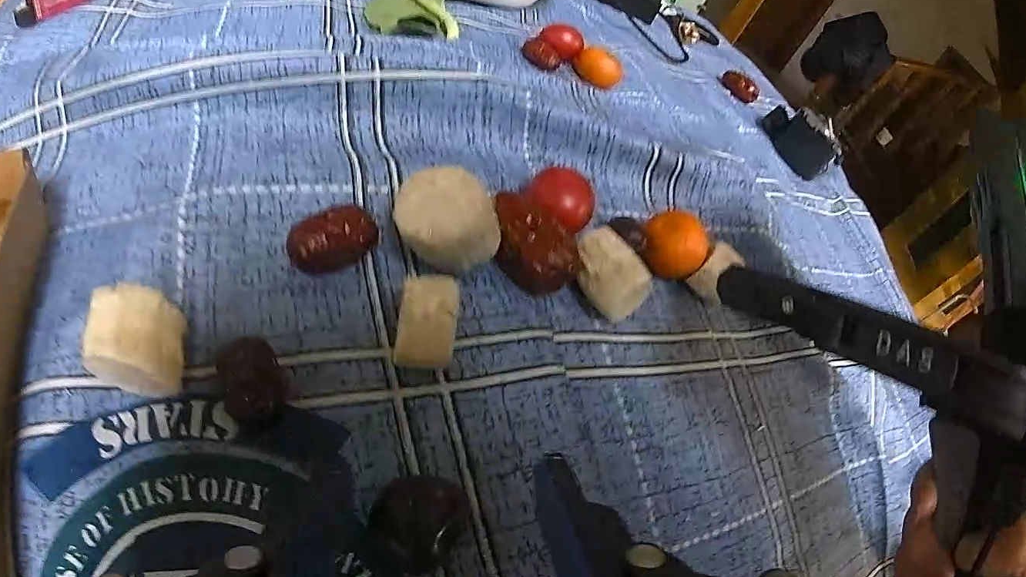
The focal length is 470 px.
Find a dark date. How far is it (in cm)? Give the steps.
Position in the image: (328, 240)
Edges: (290, 259), (375, 221)
Span in pixels = √((375 - 290)² + (259 - 221)²) = 93 px
Physical span ≈ 3.2 cm
Depth = focal length × physical span / span in pixels = 470 × 3.2 / 93 = 16.2 cm
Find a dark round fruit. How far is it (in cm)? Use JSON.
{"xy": [417, 515], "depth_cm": 11.6}
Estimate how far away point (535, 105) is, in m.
0.204
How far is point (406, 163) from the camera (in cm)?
19.3
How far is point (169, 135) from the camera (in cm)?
17.0
